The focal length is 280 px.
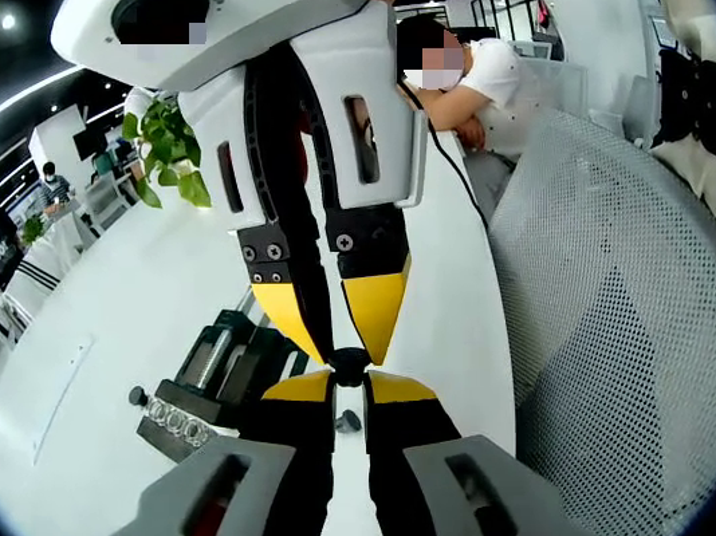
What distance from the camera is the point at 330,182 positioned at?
9.1cm

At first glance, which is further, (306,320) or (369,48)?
(306,320)

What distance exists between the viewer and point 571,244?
0.183 metres

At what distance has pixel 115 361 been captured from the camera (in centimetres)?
27.8

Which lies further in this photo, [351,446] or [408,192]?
[351,446]

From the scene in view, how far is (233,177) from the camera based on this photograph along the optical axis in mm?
101

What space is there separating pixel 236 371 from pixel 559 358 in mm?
268

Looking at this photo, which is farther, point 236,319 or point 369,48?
point 236,319

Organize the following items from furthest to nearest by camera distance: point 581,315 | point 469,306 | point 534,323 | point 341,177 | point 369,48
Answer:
point 469,306
point 534,323
point 581,315
point 341,177
point 369,48

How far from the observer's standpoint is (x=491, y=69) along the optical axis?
0.539 m

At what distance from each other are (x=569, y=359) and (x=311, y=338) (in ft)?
0.637

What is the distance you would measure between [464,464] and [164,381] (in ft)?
0.827

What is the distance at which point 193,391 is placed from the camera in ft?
0.614

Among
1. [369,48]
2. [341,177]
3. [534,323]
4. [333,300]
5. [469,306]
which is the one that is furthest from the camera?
[333,300]

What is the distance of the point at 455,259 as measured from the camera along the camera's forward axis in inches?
11.83

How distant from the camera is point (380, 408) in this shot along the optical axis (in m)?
0.084

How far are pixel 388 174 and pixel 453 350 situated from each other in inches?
7.26

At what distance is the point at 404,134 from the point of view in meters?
0.076

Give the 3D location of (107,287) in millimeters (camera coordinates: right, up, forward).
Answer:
(-536, -53, 436)

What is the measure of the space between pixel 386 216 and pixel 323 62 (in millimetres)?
53

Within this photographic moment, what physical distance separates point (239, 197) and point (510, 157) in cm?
93.8

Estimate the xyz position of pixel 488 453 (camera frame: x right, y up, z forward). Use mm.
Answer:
(32, -45, 53)

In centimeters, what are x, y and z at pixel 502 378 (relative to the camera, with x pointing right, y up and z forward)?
(11.3, -8.7, 19.0)
